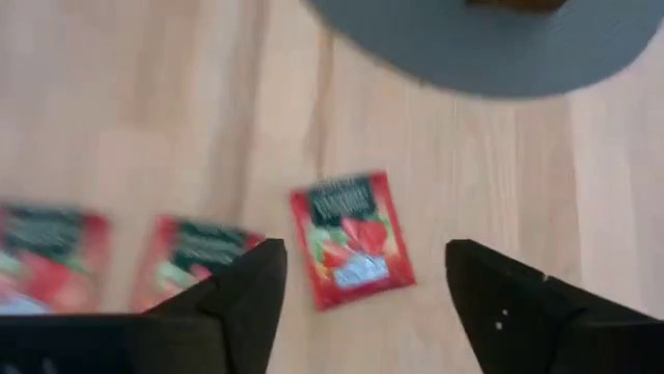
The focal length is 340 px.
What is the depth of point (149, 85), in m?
0.214
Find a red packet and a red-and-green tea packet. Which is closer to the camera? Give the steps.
Red packet: at (351, 240), depth ≈ 21.2 cm
Red-and-green tea packet: at (54, 238), depth ≈ 18.8 cm
Comparison: 18.8 < 21.2
Answer: red-and-green tea packet
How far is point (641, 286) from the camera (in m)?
0.237
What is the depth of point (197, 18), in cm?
22.6
